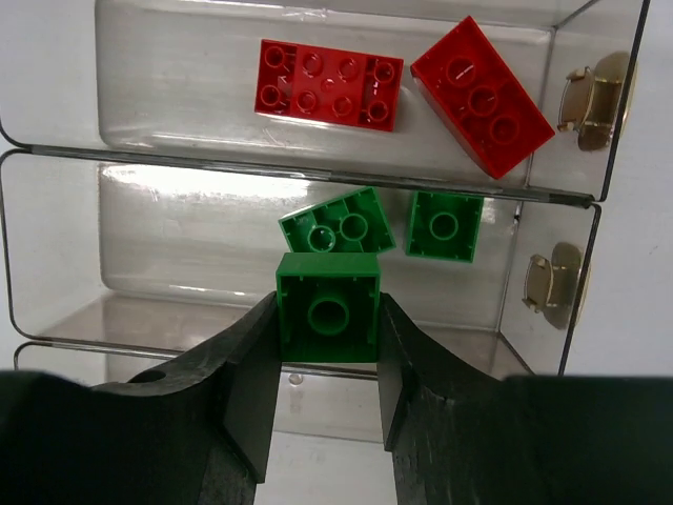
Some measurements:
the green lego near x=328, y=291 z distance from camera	135 millimetres
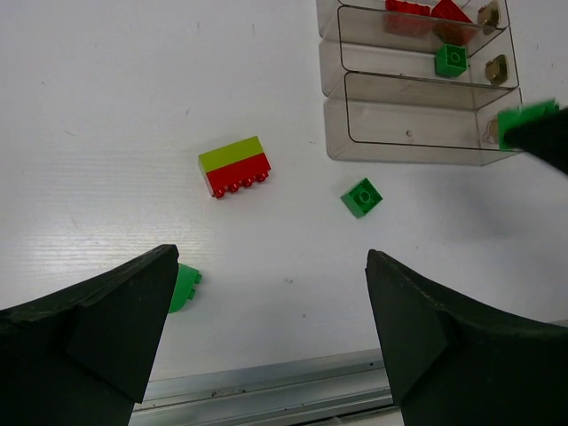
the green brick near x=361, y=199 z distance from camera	385 millimetres
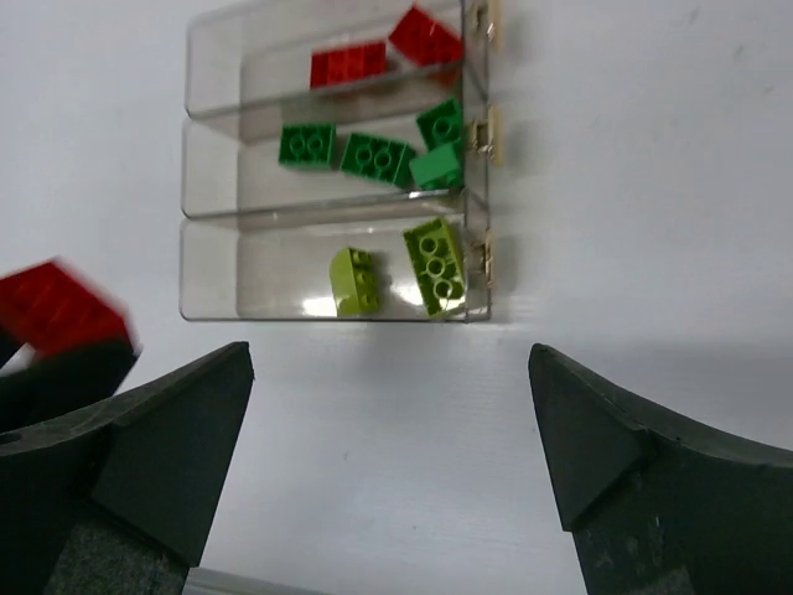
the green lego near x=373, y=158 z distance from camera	355 millimetres
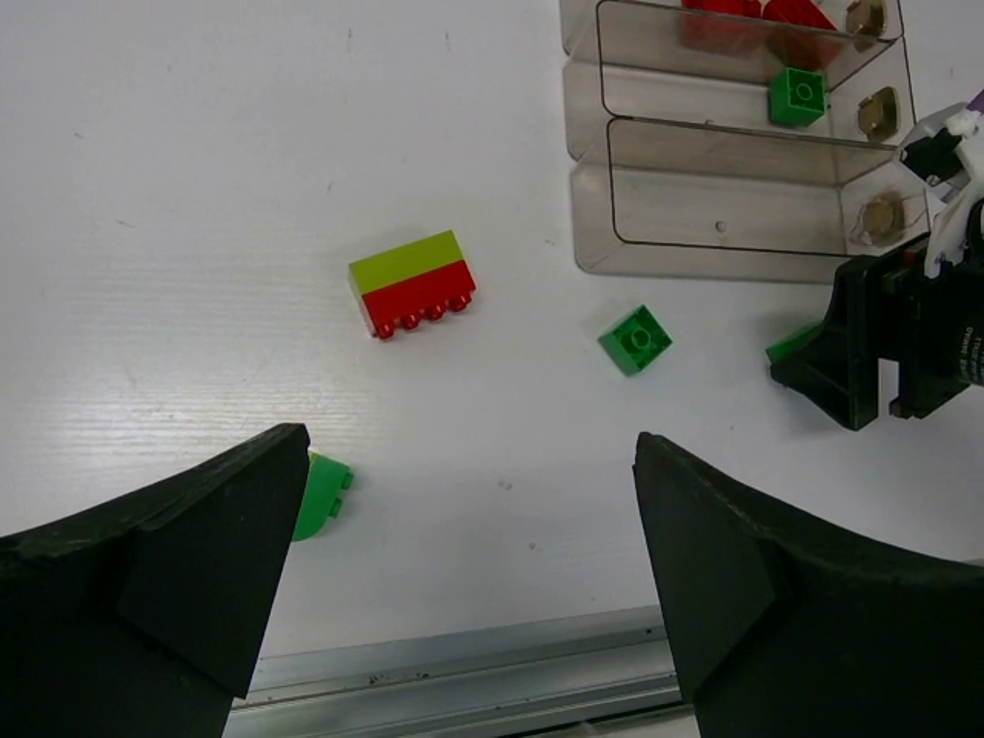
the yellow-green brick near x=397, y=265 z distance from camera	340 millimetres
